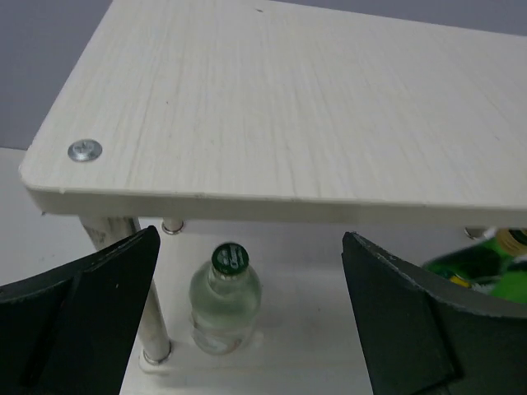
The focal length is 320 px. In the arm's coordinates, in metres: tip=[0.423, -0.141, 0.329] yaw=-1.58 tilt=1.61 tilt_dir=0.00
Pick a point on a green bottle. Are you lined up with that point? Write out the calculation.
Green bottle: pixel (474, 267)
Where the gripper would land, going straight down: (249, 237)
Offset right in the picture ≈ 0.223 m
Offset up in the picture ≈ 0.068 m (as if seen from straight overhead; perspective puts the point's pixel below the landing spot)
Picture right, in the arm's axes = (cos(yaw), sin(yaw)) = (cos(-1.58), sin(-1.58)) = (-0.009, -1.000)
Picture up, in the arm's axes = (-sin(yaw), cos(yaw)) = (1.000, -0.009)
Move = offset right × picture right + offset up × picture up = 0.223 × (-0.009, -1.000) + 0.068 × (1.000, -0.009) = (0.066, -0.224) m
Target = tip + move = (0.423, -0.141) + (0.066, -0.224) = (0.489, -0.365) m
Length of the move = √(0.066² + (-0.224)²) = 0.234 m
Lined up (within 0.02 m)? 0.234 ≥ 0.02, so no
